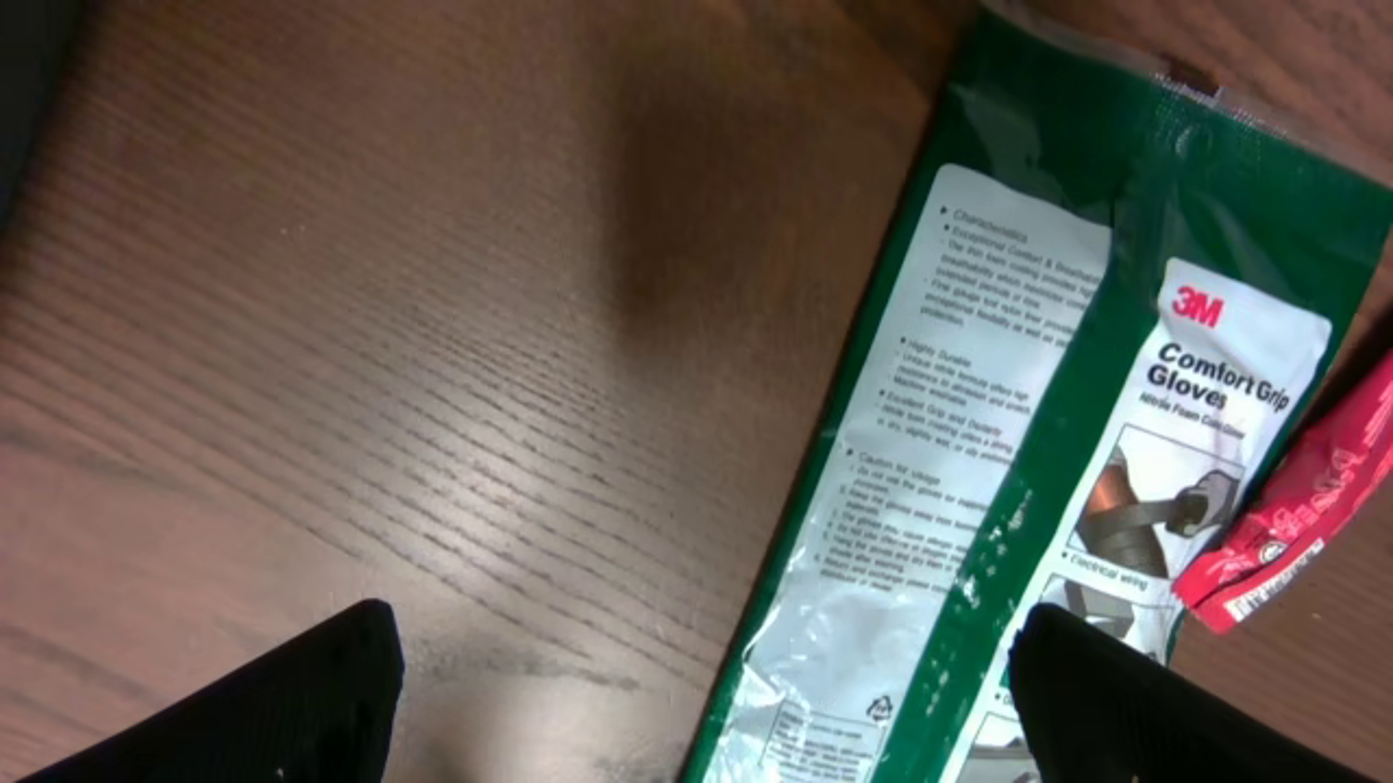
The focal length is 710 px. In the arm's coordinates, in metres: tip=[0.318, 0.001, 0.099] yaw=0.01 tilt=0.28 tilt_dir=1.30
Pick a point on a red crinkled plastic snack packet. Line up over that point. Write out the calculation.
Red crinkled plastic snack packet: at (1337, 464)
Where the gripper would land: (667, 438)
Error right in the picture ≈ 0.191 m
Error up in the picture ≈ -0.005 m
Picture right, in the arm's axes = (cos(yaw), sin(yaw)) = (cos(0.01), sin(0.01)) = (1.000, 0.010)
Picture up, in the arm's axes = (-sin(yaw), cos(yaw)) = (-0.010, 1.000)
Move = error right × picture right + error up × picture up = 0.191 × (1.000, 0.010) + (-0.005) × (-0.010, 1.000) = (0.191, -0.003) m
Target = tip + move = (0.318, 0.001) + (0.191, -0.003) = (0.509, -0.002) m
Length of the move = √(0.191² + (-0.003)²) = 0.191 m
Lined up before the move (within 0.02 m)? 0.191 ≥ 0.02, so no
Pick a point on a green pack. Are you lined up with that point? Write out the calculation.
Green pack: at (1128, 257)
Where the gripper would land: (667, 438)
Error right in the picture ≈ 0.123 m
Error up in the picture ≈ 0.053 m
Picture right, in the arm's axes = (cos(yaw), sin(yaw)) = (cos(0.01), sin(0.01)) = (1.000, 0.010)
Picture up, in the arm's axes = (-sin(yaw), cos(yaw)) = (-0.010, 1.000)
Move = error right × picture right + error up × picture up = 0.123 × (1.000, 0.010) + 0.053 × (-0.010, 1.000) = (0.122, 0.054) m
Target = tip + move = (0.318, 0.001) + (0.122, 0.054) = (0.440, 0.055) m
Length of the move = √(0.122² + 0.054²) = 0.133 m
Lined up (within 0.02 m)? 0.133 ≥ 0.02, so no
